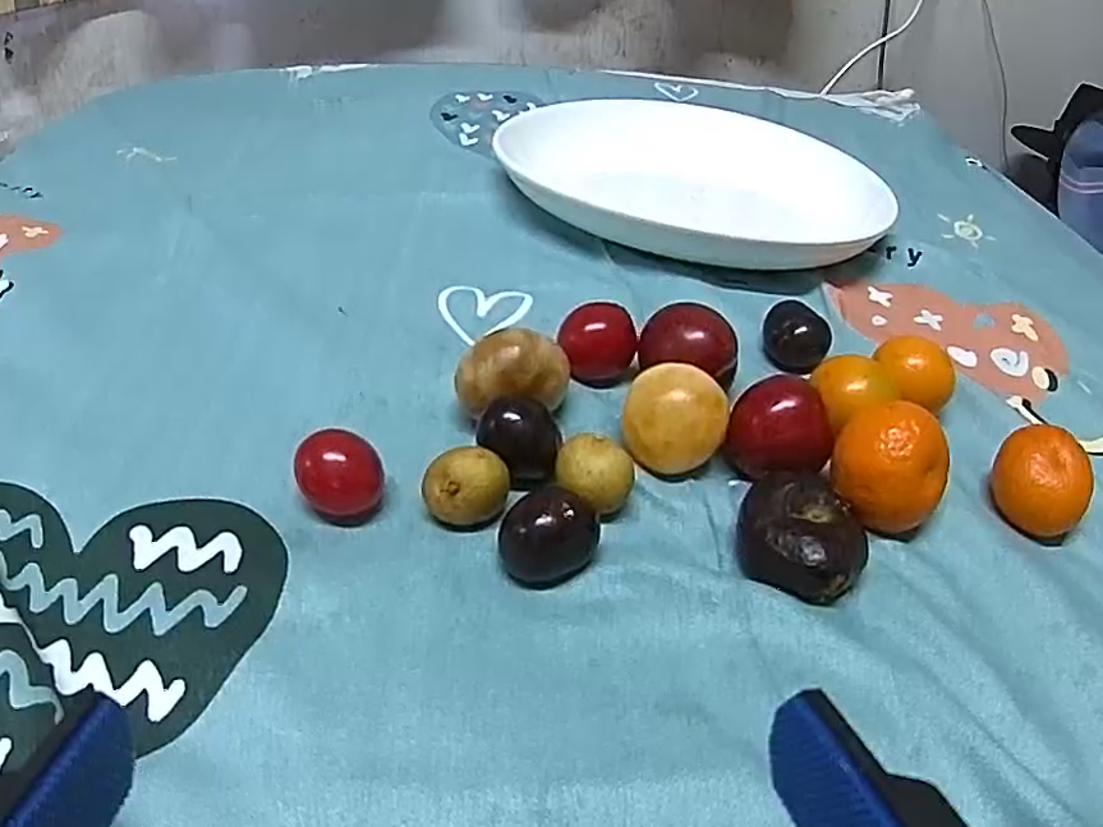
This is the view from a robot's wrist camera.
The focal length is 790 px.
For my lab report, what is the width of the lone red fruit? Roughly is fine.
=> 0.03 meters.
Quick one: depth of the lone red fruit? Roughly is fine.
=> 0.25 meters.
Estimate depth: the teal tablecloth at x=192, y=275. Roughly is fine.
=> 0.38 meters.
